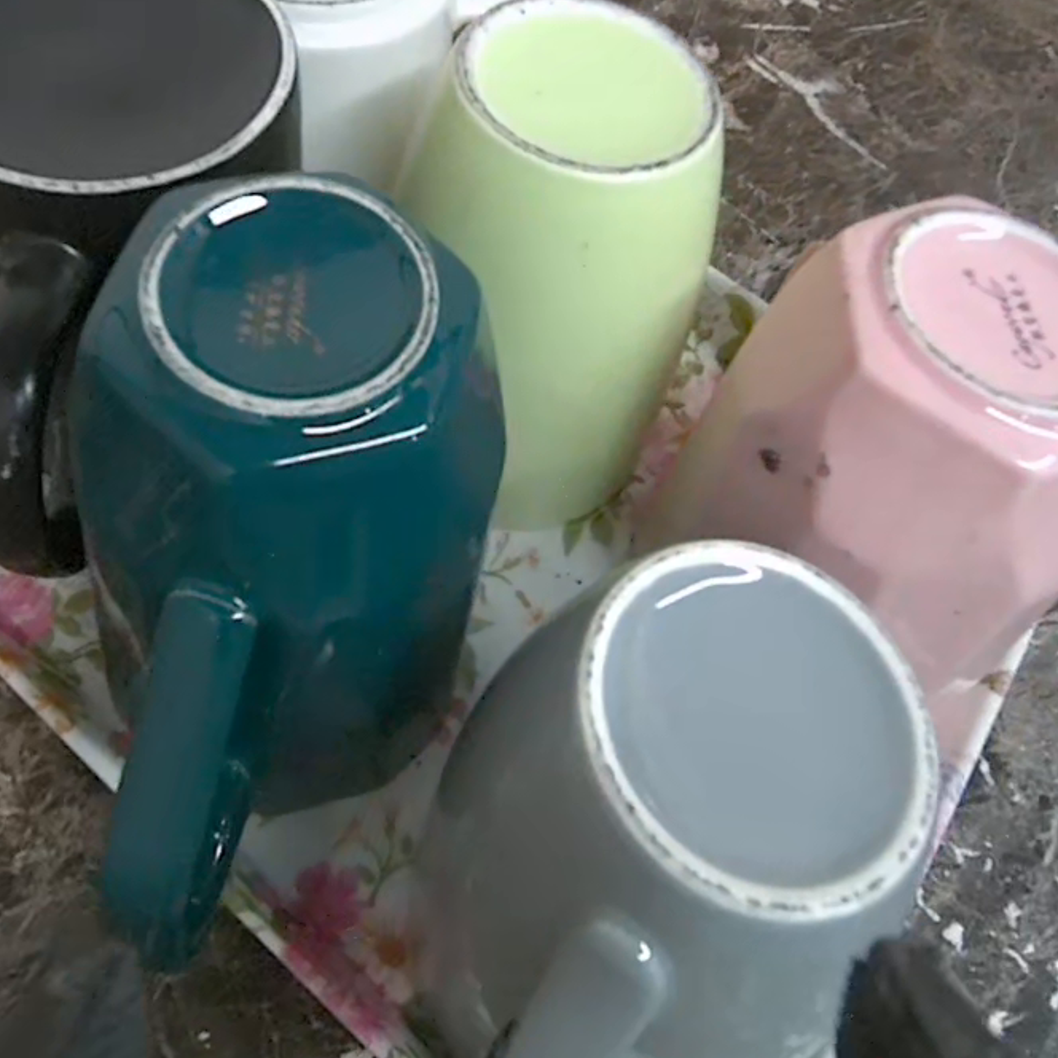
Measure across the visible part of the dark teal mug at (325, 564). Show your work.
Real size ≈ 6.5 cm
Edges: (95, 581), (481, 554)
Size in the image = √((481 - 95)² + (581 - 554)²) = 387 px
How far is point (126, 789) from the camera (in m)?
0.170
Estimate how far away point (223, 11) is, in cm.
23.2
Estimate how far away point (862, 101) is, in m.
0.419
